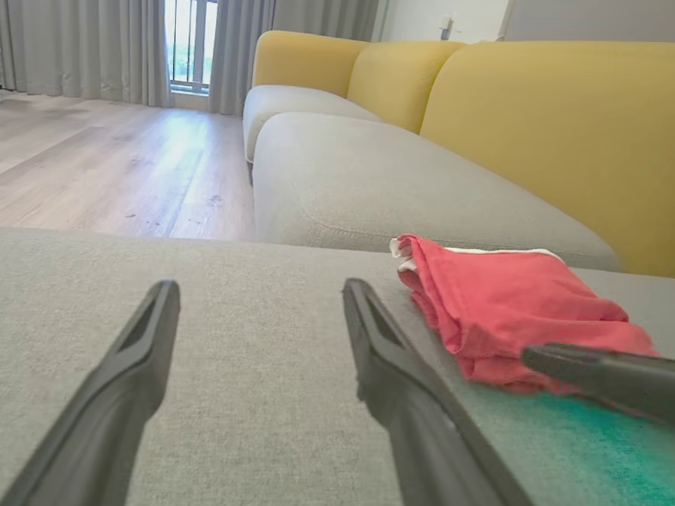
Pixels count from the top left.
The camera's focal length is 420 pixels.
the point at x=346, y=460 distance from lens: 205 mm.
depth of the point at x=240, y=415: 213 mm.
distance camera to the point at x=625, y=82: 871 mm.
